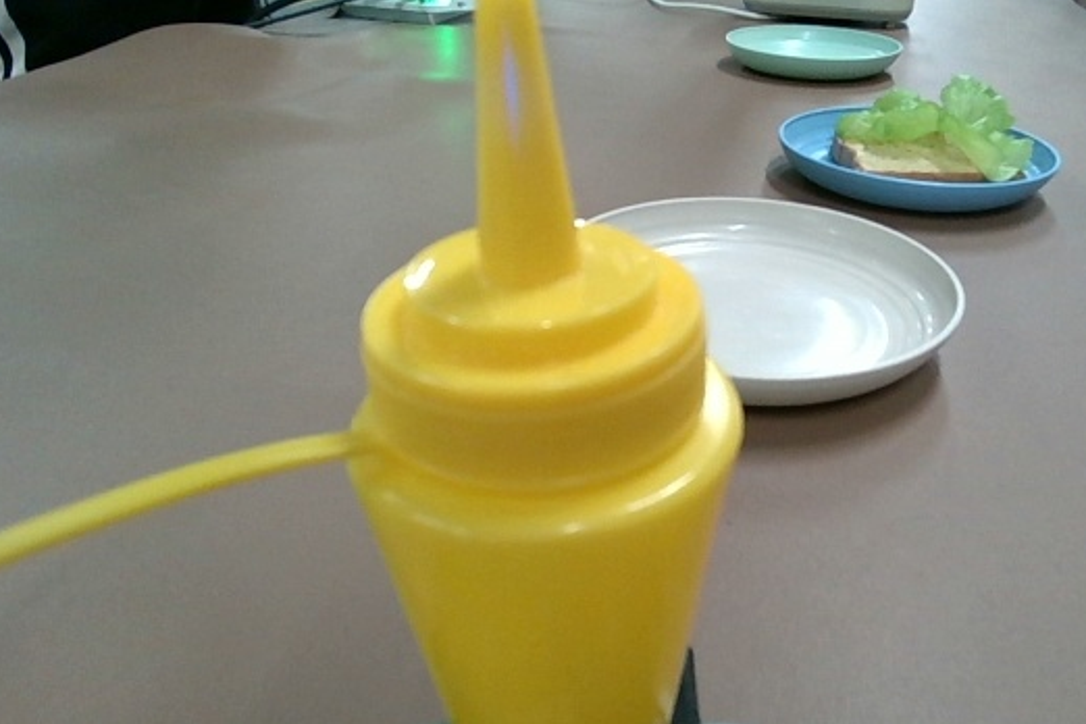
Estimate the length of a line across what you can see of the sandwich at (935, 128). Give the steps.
True size ~ 12.2 cm
Endpoints: (837, 128), (1010, 128)
Apparent size = 1010 - 837 = 173 px
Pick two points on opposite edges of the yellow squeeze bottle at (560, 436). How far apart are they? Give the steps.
True size ~ 3.9 cm
Endpoints: (367, 511), (723, 375)
Apparent size = sqrt((723 - 367)**2 + (511 - 375)**2) = 381 px
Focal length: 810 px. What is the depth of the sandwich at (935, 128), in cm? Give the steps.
Distance = focal length * true size / apparent size = 810 * 12.2 / 173 = 57.1 cm
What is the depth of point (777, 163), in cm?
60.9
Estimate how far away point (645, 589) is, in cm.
8.3
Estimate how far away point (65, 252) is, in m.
0.43
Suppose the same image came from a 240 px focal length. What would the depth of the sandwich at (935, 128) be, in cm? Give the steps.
Distance = focal length * true size / apparent size = 240 * 12.2 / 173 = 16.9 cm
